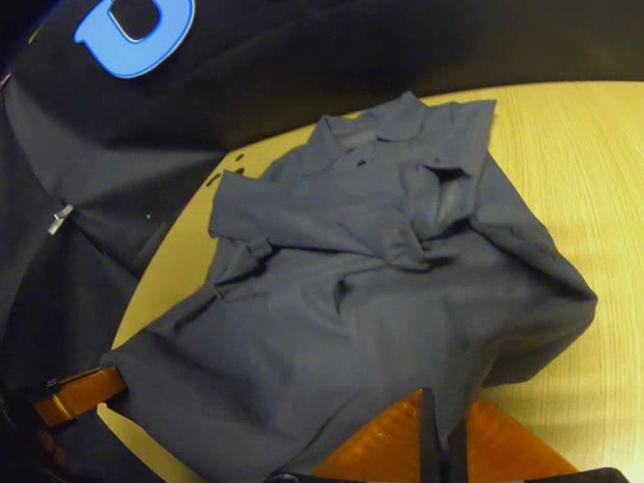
Operator: What is the depth value of point column 331, row 284? Use cm. A rough figure will do.
Robot: 32 centimeters
Operator: Is point column 609, row 335 nearer to the camera than point column 388, row 147, or the other way round?
Robot: point column 609, row 335
Operator: Measure the straight-line distance from point column 320, row 163 to point column 632, row 395. Use cm. A rough figure will do.
Robot: 52 centimeters
Operator: For this image, determine the depth of point column 526, row 299. Use cm. A rough figure will do.
Robot: 22 centimeters
Operator: Is point column 582, row 296 nearer to the point the photo was taken from than point column 632, row 395?
Robot: nope
